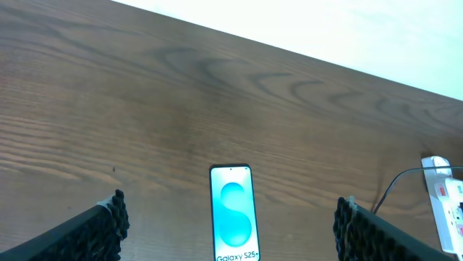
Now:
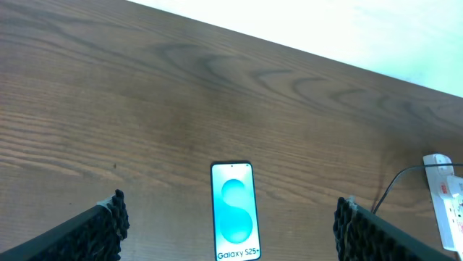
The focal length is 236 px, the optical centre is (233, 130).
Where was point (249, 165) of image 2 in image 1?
[248, 168]
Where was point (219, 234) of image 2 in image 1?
[218, 237]
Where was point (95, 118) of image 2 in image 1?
[94, 122]
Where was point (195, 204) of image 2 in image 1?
[194, 207]
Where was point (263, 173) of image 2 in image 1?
[262, 176]
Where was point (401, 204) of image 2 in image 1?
[399, 207]
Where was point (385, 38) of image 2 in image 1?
[383, 42]
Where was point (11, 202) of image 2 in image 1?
[9, 207]
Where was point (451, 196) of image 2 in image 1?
[449, 199]
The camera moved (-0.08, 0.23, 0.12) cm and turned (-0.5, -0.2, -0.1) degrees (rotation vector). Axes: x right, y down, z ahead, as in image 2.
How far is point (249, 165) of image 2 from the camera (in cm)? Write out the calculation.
In image 1: (248, 168)
Lens distortion: small
Corrected for the turn = (248, 168) rotated by (0.5, 0.2, 0.1) degrees = (249, 166)
Parallax in y = 166 − 165 = 1 px, too small to triangulate
Depth ≈ 42.2 cm
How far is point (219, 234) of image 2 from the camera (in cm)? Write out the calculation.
In image 1: (218, 237)
Lens distortion: small
Corrected for the turn = (218, 237) rotated by (0.5, 0.2, 0.1) degrees = (219, 234)
Parallax in x = 219 − 219 = 0 px, too small to triangulate
Depth ≈ 37.5 cm
